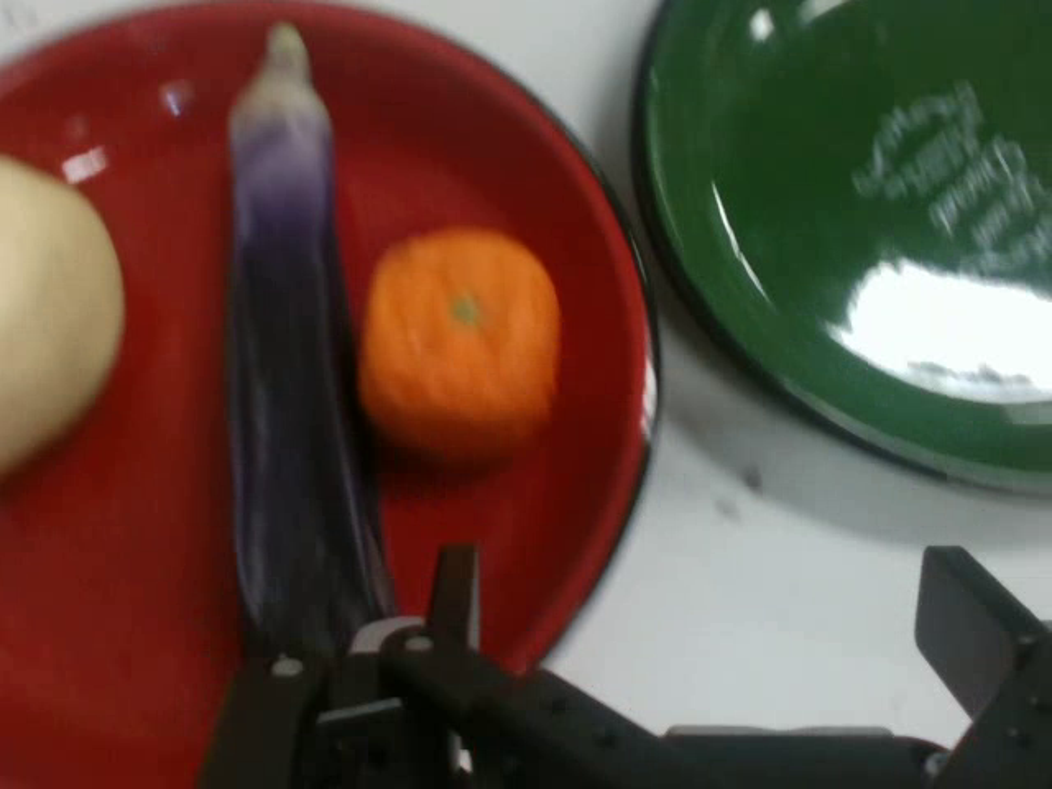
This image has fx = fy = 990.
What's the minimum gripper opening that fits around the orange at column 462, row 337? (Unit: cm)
Approximately 5.2 centimetres.
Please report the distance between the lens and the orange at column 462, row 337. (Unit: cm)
That's 24.9 centimetres.
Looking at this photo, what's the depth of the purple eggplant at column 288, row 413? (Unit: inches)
The purple eggplant at column 288, row 413 sits about 10.1 inches away.
